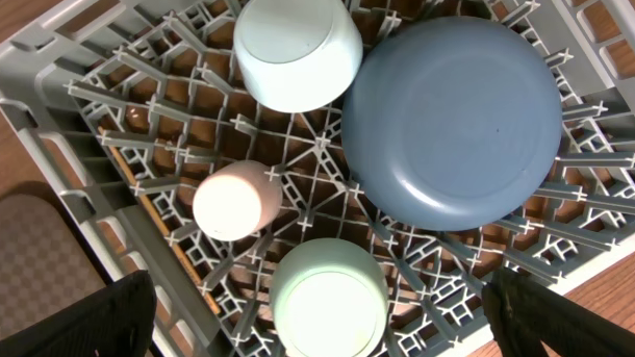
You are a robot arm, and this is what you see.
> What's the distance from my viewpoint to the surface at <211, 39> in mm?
Depth: 370 mm.
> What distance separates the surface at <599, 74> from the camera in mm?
About 322 mm.
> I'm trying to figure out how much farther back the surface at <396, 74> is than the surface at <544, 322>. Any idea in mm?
Something like 202 mm.
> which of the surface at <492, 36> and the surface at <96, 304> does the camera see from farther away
The farther one is the surface at <492, 36>.
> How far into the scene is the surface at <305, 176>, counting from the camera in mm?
Somewhere near 368 mm.
